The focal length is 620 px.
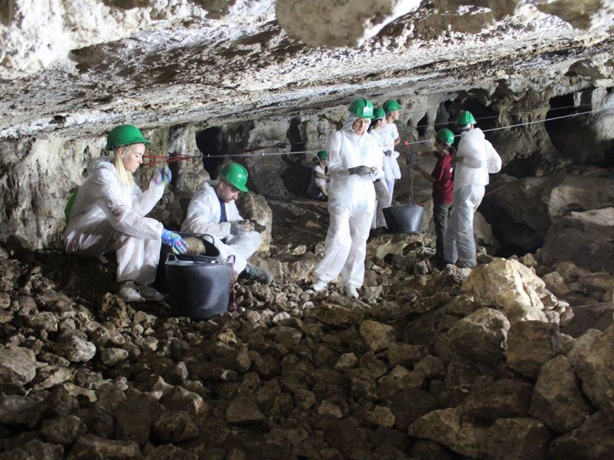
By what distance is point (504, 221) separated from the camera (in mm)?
8675

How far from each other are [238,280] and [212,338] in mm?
1649

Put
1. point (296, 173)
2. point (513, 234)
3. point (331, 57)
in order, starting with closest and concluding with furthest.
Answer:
1. point (331, 57)
2. point (513, 234)
3. point (296, 173)

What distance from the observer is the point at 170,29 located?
8.25 feet

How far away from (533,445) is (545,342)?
0.55 meters

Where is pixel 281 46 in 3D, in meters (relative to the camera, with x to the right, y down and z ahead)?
(-0.14, -0.96, 3.24)

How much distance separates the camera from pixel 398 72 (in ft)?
17.1

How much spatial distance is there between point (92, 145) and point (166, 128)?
1.90 m

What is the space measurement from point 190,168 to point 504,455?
6952mm

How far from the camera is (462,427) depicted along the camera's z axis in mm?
2520

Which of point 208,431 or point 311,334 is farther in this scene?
point 311,334

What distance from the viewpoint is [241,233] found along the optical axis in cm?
546

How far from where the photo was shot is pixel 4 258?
15.3 feet

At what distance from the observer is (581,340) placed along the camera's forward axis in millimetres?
2597

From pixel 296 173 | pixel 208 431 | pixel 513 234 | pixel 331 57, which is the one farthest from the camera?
pixel 296 173

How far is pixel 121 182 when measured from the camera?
453 centimetres

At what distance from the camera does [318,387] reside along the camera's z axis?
10.3 feet

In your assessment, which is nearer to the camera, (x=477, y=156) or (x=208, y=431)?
(x=208, y=431)

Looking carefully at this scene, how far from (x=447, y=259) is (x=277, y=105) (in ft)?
8.15

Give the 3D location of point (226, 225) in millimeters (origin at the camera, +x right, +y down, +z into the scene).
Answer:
(-699, -42, 5345)

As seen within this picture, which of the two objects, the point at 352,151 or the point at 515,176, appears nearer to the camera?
the point at 352,151

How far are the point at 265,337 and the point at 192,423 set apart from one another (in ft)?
4.17

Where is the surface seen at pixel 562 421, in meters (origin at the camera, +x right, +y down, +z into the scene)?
(0.98, 0.74, 2.38)
